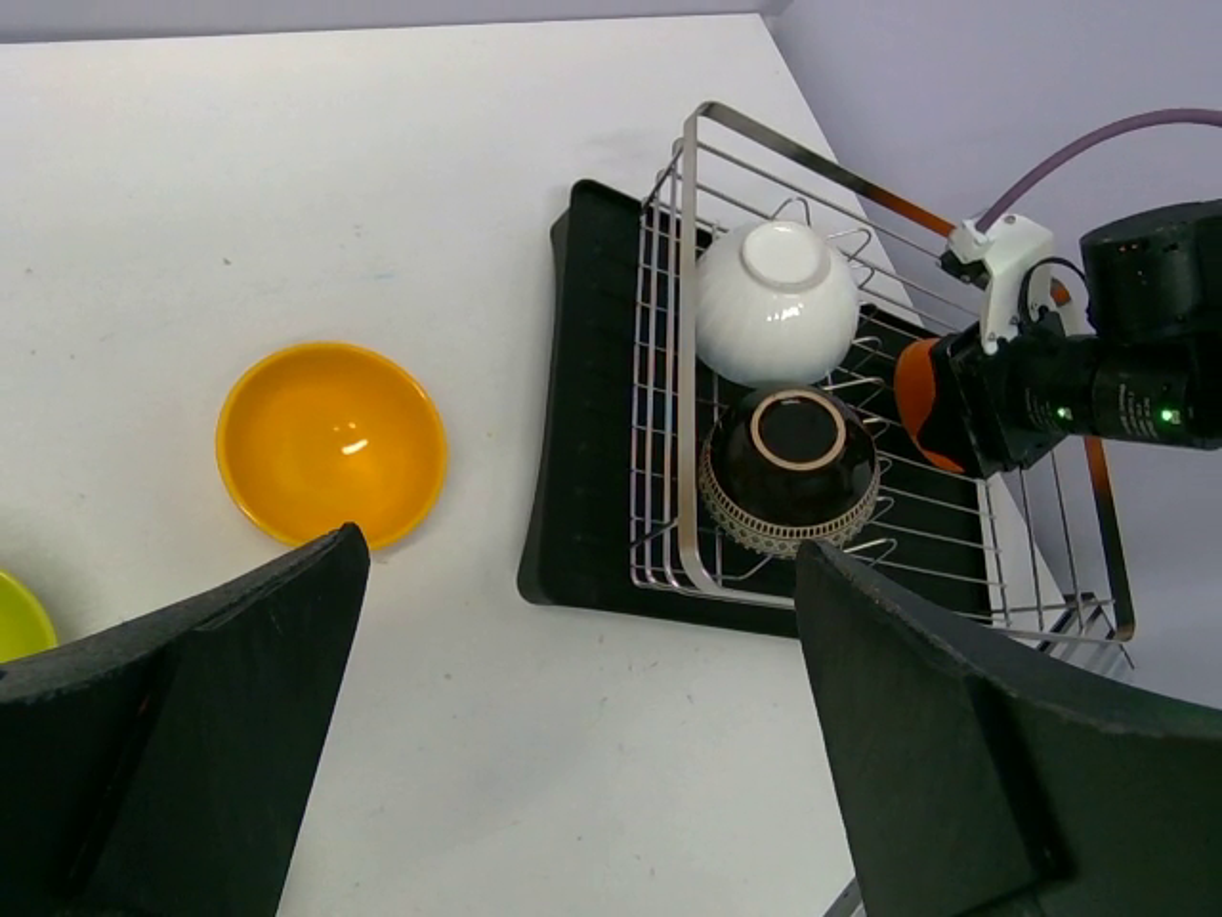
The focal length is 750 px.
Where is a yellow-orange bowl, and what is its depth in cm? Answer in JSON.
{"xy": [329, 434], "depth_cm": 40.8}
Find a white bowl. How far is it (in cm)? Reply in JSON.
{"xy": [778, 306], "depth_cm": 45.1}
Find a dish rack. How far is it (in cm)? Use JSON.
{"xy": [951, 535], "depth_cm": 62.1}
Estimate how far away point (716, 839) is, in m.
0.488
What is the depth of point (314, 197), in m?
0.465
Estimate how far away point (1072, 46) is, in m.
0.627
